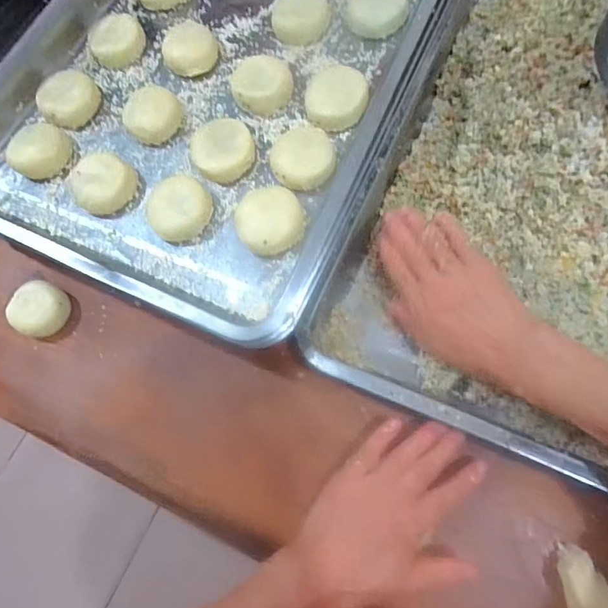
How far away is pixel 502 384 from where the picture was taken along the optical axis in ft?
1.02

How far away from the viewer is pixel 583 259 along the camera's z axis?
31.5 centimetres

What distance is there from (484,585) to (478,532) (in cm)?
3.5

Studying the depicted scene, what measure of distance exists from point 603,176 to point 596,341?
0.398ft

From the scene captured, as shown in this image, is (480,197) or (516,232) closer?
(516,232)

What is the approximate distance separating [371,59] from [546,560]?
0.46 meters

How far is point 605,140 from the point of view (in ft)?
1.04

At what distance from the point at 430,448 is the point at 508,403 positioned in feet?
0.26

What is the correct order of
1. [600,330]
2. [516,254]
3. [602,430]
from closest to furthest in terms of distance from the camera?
[602,430] < [600,330] < [516,254]

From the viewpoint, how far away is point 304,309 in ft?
1.21

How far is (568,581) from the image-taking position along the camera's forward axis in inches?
12.28

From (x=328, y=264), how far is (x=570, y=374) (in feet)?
0.65

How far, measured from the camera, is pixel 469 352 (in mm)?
325

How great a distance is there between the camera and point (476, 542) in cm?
33.3

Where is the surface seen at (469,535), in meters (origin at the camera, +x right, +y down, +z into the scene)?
(0.127, 0.178, 0.335)

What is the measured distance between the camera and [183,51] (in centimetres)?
46.5

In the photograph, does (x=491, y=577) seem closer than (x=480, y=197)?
Yes

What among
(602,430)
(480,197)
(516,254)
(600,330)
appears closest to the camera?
(602,430)

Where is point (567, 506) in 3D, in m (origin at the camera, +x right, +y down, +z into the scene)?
(0.200, 0.154, 0.330)

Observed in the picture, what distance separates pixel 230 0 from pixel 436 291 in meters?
0.41

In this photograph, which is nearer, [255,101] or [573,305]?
[573,305]

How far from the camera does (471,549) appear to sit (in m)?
0.33

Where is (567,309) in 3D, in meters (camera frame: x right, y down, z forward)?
(0.192, 0.004, 0.317)
